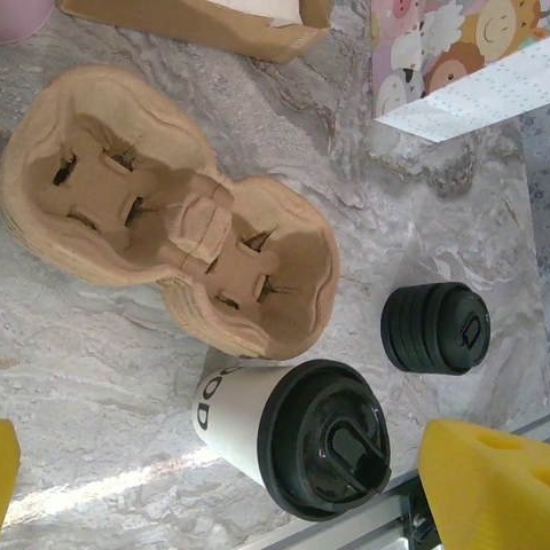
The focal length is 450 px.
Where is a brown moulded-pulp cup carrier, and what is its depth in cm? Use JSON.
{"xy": [162, 245], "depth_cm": 25.4}
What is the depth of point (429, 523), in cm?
44.1
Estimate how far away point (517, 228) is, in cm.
61.1
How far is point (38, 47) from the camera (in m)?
0.30
